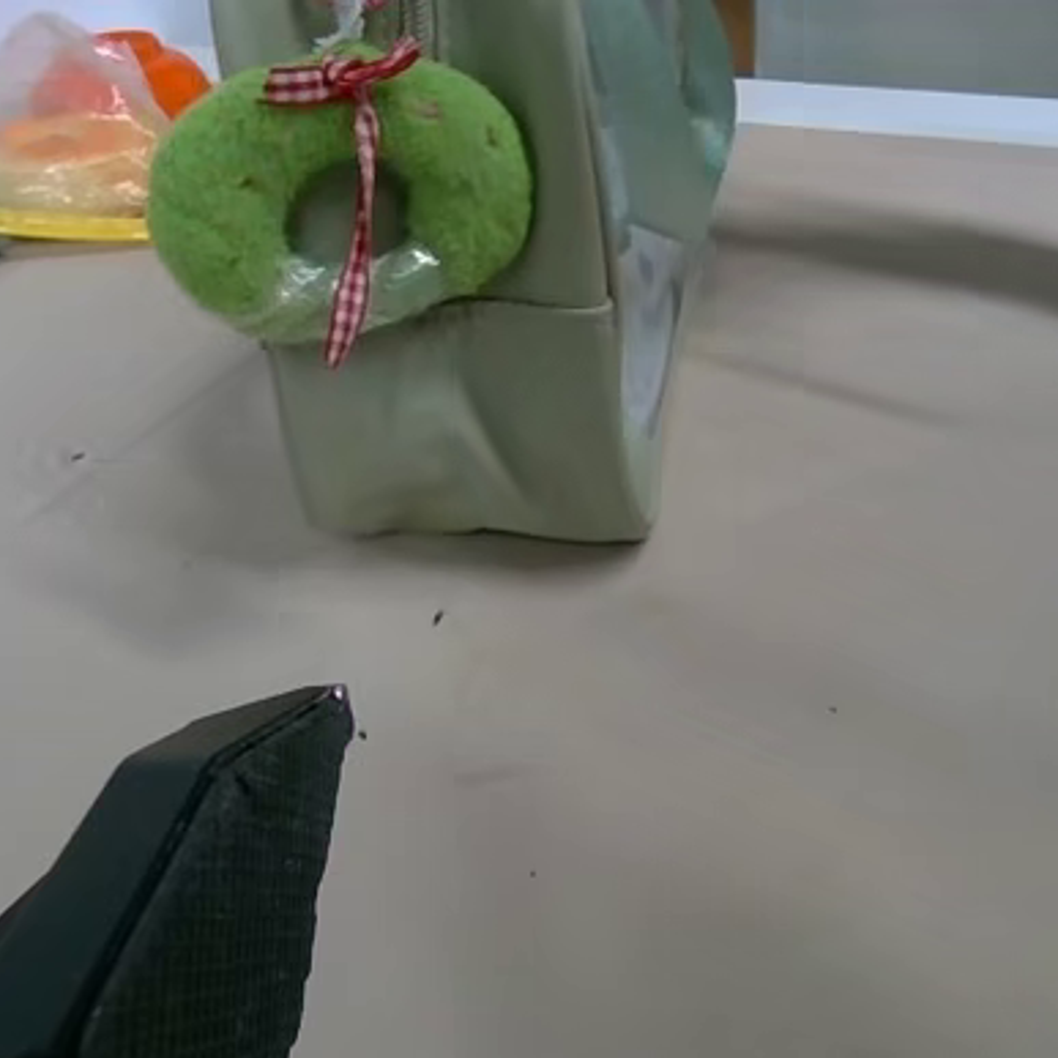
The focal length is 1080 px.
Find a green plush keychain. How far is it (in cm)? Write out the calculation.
Location: (241, 151)
Endpoints: (176, 275), (505, 108)
Size in pixels = √((505 - 176)² + (275 - 108)²) = 369 px
Physical size ≈ 7.5 cm
Distance = focal length × physical size / size in pixels = 1080 × 7.5 / 369 = 22.0 cm
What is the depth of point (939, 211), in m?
0.482
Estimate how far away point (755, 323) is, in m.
0.400
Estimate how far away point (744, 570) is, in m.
0.286
